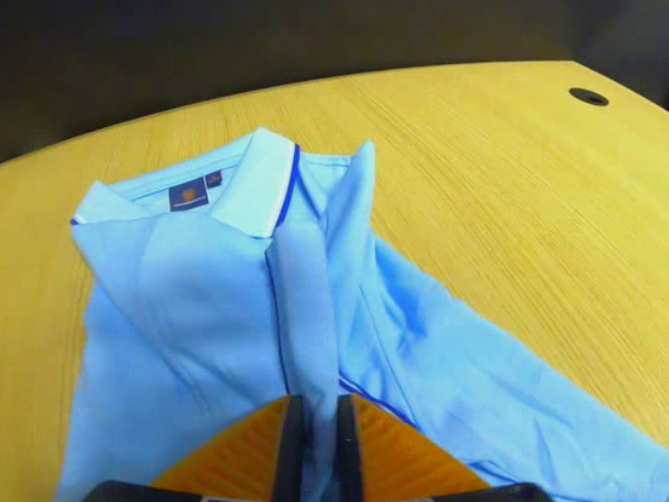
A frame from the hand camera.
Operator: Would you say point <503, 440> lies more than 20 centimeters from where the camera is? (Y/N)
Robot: N.
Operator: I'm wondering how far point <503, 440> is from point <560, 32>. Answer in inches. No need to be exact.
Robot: About 22 inches, straight-line.
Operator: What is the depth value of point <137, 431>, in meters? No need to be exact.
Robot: I'd estimate 0.13 meters.
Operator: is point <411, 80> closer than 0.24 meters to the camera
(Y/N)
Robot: N.
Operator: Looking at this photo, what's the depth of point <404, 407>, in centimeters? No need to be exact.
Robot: Around 14 centimeters.
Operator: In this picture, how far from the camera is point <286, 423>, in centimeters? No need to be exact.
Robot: 12 centimeters.
